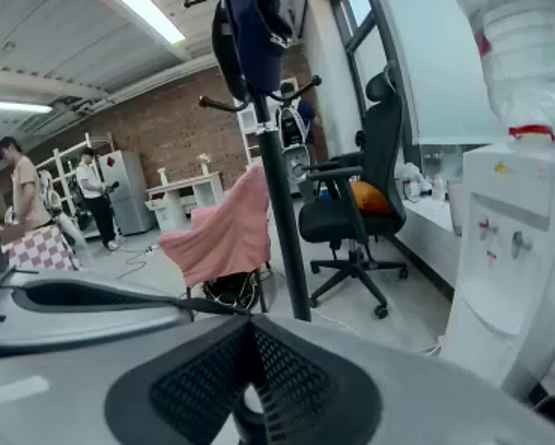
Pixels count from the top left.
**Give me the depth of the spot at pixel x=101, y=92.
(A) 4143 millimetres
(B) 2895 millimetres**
(B) 2895 millimetres

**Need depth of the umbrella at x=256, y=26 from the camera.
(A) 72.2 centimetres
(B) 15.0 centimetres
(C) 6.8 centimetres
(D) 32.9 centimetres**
(D) 32.9 centimetres

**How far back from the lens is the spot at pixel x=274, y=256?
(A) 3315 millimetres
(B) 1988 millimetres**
(B) 1988 millimetres

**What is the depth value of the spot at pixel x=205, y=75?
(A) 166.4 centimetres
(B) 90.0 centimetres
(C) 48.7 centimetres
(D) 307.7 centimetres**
(D) 307.7 centimetres

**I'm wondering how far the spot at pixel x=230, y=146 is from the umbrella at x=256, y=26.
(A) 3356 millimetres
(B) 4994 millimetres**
(A) 3356 millimetres

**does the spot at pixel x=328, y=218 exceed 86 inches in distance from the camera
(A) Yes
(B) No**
(B) No

